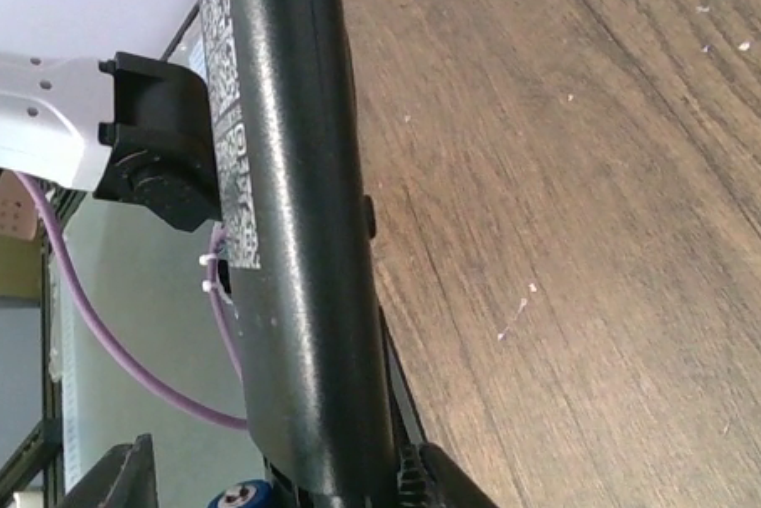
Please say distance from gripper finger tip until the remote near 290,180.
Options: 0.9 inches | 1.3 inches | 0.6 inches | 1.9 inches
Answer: 1.9 inches
